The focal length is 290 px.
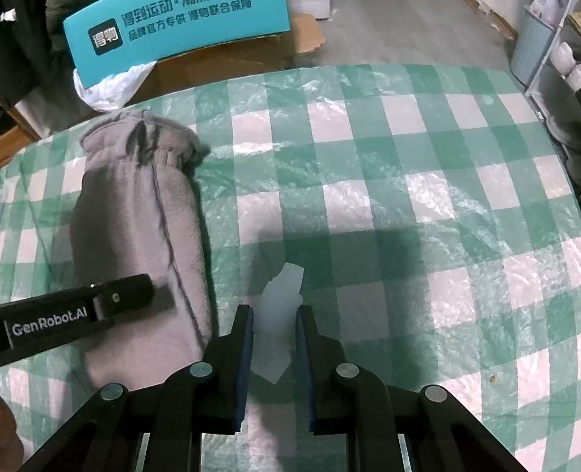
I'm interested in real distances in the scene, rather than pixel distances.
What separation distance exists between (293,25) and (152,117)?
46.2 cm

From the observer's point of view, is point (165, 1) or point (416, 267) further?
point (165, 1)

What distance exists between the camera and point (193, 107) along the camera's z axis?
8.54 inches

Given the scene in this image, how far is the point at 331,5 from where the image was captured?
912 millimetres

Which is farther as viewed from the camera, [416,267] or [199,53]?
[199,53]

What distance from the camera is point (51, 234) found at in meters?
0.204

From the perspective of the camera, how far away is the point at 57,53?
340 mm

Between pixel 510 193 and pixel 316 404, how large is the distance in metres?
0.204

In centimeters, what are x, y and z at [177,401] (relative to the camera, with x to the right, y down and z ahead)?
(-2.8, 4.1, 6.0)

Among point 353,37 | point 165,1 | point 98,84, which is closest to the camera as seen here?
point 165,1

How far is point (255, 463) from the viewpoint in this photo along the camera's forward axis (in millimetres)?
138

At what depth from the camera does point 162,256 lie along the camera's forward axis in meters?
0.165

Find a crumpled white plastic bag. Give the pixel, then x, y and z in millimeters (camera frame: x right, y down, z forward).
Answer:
(111,87), at (-275, -236, 351)

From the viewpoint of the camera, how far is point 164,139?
0.169 m

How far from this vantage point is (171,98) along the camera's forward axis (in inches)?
8.61

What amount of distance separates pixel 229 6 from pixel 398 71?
0.271 m

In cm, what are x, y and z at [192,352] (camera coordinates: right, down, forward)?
(-5.8, 7.0, 15.8)

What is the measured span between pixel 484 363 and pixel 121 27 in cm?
55.5
